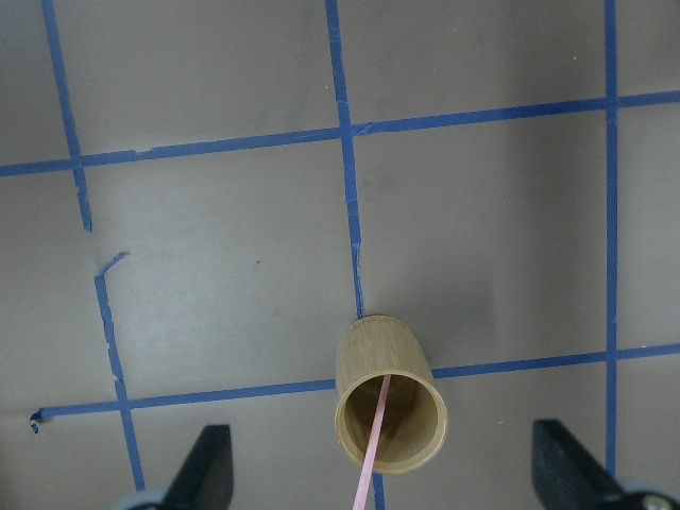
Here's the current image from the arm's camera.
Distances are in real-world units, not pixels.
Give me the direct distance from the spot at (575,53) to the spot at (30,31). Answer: 47.2 cm
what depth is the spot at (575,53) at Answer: 42.8 cm
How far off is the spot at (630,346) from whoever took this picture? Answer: 47.8 cm
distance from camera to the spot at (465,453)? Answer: 49.9 cm
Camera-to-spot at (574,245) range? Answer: 46.0 cm
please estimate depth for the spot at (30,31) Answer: 42.4 cm
